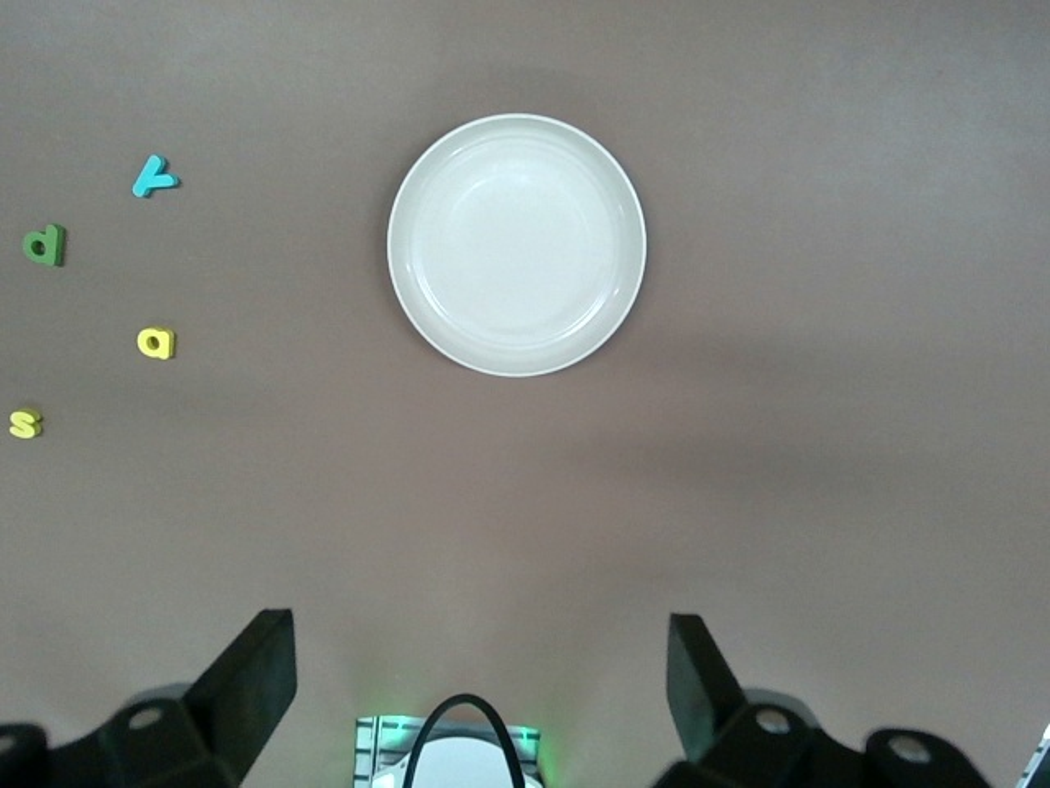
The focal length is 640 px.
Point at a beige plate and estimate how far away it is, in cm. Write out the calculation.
Position in the image: (517, 245)
Edges: (424, 153), (608, 337)
Span in the image = √((608 − 424)² + (337 − 153)²) = 260 px
Actual span ≈ 19.8 cm
Depth = focal length × actual span ÷ span in the image = 640 × 19.8 ÷ 260 = 48.7 cm
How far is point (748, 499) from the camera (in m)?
0.594
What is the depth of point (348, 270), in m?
0.510
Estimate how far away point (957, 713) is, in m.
0.696
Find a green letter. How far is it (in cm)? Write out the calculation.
Position in the image: (45, 245)
Edges: (23, 242), (64, 246)
Span in the image = √((64 − 23)² + (246 − 242)²) = 41 px
Actual span ≈ 3.1 cm
Depth = focal length × actual span ÷ span in the image = 640 × 3.1 ÷ 41 = 48.4 cm
